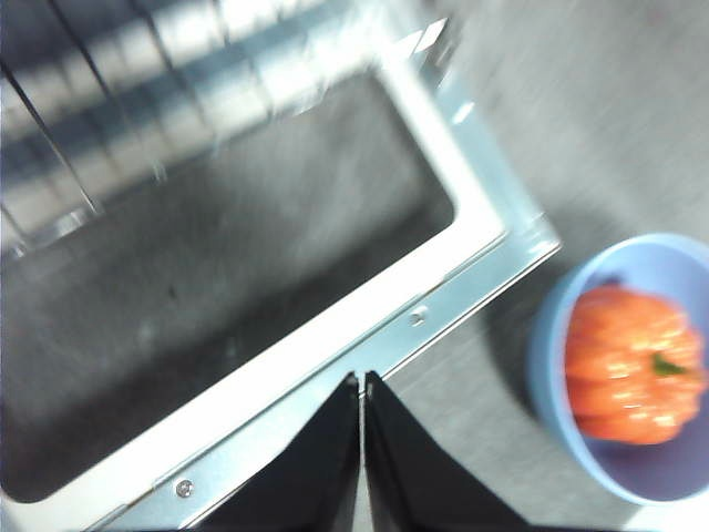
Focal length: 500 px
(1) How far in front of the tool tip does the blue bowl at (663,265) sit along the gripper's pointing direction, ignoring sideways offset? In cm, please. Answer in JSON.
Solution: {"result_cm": 16.6}
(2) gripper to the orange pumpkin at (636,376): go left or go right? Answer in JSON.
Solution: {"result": "right"}
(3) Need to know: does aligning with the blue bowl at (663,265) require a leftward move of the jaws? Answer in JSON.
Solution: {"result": false}
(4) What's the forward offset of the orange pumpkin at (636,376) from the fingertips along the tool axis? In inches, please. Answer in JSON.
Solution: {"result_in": 4.4}
